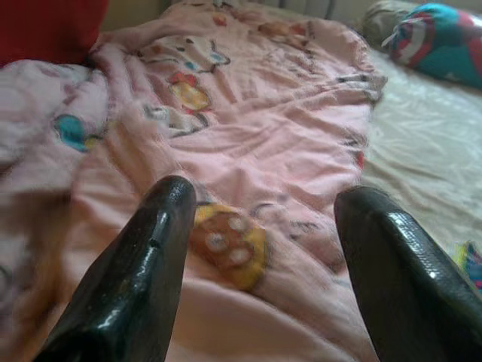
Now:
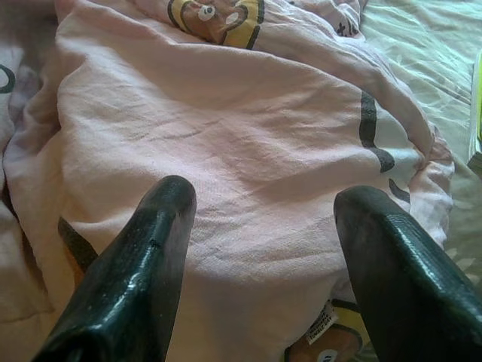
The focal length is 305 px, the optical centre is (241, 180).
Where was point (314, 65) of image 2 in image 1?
[311, 325]
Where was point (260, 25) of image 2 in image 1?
[264, 271]
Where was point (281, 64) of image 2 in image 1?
[279, 323]
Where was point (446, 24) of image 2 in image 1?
[426, 204]
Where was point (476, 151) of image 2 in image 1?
out of view
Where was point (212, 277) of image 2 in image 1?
out of view
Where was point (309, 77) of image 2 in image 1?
[305, 342]
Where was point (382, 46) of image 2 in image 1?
hidden
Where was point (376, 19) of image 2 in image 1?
hidden
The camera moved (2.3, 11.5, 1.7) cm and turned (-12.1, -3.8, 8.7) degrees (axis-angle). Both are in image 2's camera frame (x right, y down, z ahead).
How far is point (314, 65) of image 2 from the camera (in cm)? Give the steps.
In image 1: (311, 325)
Lens distortion: small
Without the rotation = (311, 325) rotated by (12.1, 3.8, -8.7) degrees = (342, 242)
Shift in y = 242 - 65 = 177 px
Pixels from centre = 242 - 180 = 62 px
Depth = (focal length * move down - pixels from centre * move ahead) / shift = (305 * 11.5 - 62 * 1.7) / 177 = (3507.5 - 105.4) / 177 = 3402.1 / 177 = 19.2 cm
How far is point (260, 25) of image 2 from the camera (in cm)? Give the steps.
In image 1: (264, 271)
Lens distortion: small
Without the rotation = (264, 271) rotated by (12.1, 3.8, -8.7) degrees = (292, 199)
Shift in y = 199 - 25 = 174 px
Pixels from centre = 199 - 180 = 19 px
Depth = (focal length * move down - pixels from centre * move ahead) / shift = (305 * 11.5 - 19 * 1.7) / 174 = (3507.5 - 32.3) / 174 = 3475.2 / 174 = 20.0 cm
